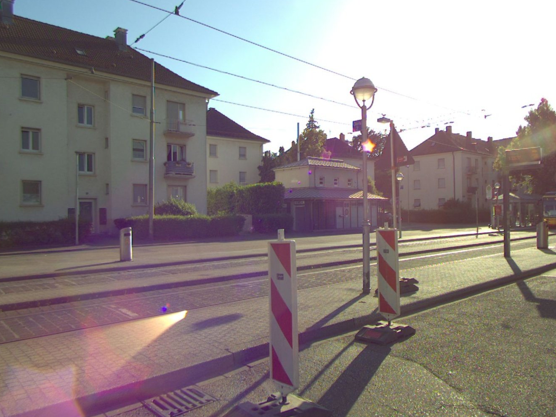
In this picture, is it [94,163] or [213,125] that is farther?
[213,125]

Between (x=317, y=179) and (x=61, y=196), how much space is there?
20116 mm

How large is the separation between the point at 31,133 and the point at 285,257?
17748 millimetres

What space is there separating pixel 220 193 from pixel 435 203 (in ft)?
132

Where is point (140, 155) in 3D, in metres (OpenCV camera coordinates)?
(-9.28, -3.42, 27.92)

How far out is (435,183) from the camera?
63937mm

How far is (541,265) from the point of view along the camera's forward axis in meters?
10.8

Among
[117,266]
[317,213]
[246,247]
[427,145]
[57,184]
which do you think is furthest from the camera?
[427,145]

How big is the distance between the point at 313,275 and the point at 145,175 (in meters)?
20.6

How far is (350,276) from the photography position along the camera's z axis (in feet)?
32.6

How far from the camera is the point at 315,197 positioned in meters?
32.5

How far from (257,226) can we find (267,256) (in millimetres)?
14630

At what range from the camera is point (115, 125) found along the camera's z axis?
87.1 ft

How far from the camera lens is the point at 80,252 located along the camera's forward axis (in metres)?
16.9

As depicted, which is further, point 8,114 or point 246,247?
point 8,114

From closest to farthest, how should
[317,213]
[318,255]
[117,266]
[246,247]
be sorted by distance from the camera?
[117,266] → [318,255] → [246,247] → [317,213]

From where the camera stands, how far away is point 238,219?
2747 centimetres

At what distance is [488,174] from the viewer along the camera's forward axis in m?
67.7

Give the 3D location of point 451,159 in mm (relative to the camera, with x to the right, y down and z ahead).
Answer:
(25479, -7005, 62185)

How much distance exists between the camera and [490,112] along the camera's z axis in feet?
55.3

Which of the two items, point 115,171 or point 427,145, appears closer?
point 115,171

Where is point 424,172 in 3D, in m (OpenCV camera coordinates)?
(22.63, -5.35, 65.25)

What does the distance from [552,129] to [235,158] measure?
37053 millimetres
